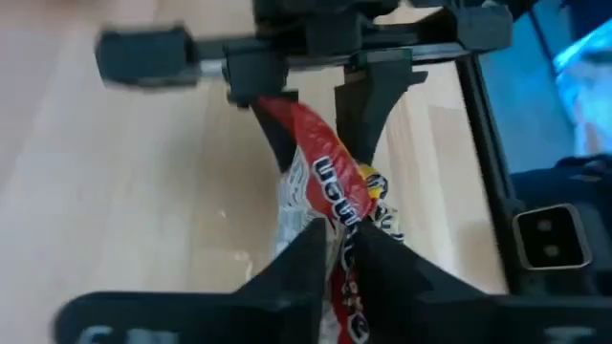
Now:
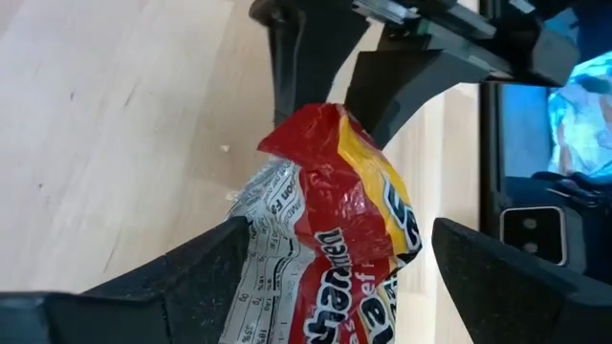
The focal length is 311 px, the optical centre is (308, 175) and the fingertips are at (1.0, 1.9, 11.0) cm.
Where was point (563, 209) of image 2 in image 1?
[575, 206]
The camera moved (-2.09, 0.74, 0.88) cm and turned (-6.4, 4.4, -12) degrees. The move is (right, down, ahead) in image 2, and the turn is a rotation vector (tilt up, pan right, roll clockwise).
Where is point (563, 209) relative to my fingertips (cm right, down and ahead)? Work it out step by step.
Match in image 1: (575, 206)
Lens distortion: small
Without the rotation = (575, 206) rotated by (6.4, -4.4, 12) degrees = (525, 219)
Disparity in x = 525 - 563 = -38 px
Pixels from centre = 525 - 308 = 217 px
Depth = (focal length * move right - pixels from centre * move ahead) / disparity = (311 * (-2.09) - 217 * 0.88) / (-38) = (-649.99 - 190.96) / (-38) = -840.95 / (-38) = 22.1 cm
Right of the camera ≈ 18.4 cm
Down from the camera ≈ 2.5 cm
Offset = (right, down, depth) - fingertips = (18.4, 2.5, 22.1) - (1.0, 1.9, 11.0) = (17.4, 0.6, 11.1) cm
If I closed now, would that point be between the fingertips? no
